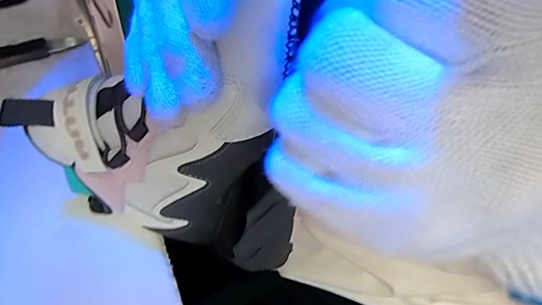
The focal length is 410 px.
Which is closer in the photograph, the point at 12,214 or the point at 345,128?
the point at 345,128

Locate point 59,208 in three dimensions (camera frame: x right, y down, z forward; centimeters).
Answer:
(-16.0, 4.2, 29.1)

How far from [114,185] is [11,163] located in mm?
150

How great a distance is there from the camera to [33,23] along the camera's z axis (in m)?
0.415

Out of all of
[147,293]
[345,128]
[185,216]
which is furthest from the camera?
[147,293]

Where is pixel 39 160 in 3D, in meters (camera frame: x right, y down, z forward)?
(-0.191, 0.006, 0.314)

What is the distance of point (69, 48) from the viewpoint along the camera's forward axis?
0.396 m

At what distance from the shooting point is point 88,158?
0.688 feet

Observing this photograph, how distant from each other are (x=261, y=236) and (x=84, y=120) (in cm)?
12.1

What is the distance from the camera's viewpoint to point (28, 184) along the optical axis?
11.92 inches

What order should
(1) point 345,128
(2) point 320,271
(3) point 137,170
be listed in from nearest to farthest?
(1) point 345,128, (3) point 137,170, (2) point 320,271

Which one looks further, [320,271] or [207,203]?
[320,271]

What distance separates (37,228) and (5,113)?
109 mm

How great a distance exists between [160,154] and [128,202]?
58mm

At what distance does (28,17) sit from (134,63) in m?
0.338

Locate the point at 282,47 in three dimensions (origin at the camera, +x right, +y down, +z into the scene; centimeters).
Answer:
(0.4, -3.7, 14.4)

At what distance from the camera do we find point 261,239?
0.814 ft

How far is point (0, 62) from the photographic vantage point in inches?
14.40

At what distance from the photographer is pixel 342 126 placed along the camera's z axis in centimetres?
11.3

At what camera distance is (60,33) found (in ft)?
1.342

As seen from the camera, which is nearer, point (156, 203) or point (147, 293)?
point (156, 203)

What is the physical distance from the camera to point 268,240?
0.824 ft

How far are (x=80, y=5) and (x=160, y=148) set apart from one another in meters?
0.361
